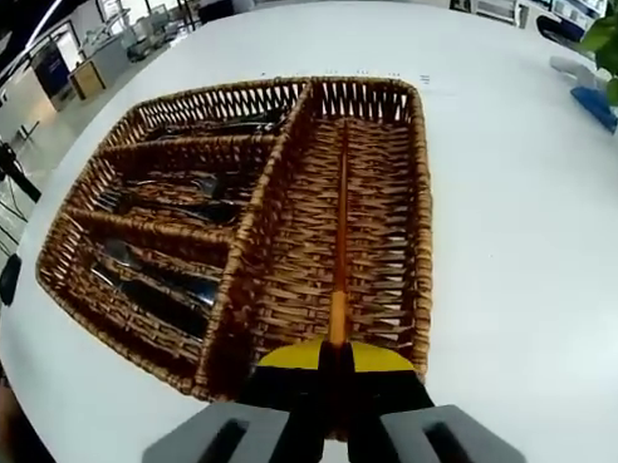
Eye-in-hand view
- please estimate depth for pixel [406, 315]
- Somewhere near 14.2 centimeters.
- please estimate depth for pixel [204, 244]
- Somewhere near 15.7 centimeters.
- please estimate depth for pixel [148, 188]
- Somewhere near 24.1 centimeters.
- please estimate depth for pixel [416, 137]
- Somewhere near 16.4 centimeters.
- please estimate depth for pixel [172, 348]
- Somewhere near 16.0 centimeters.
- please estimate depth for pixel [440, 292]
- Somewhere near 15.6 centimeters.
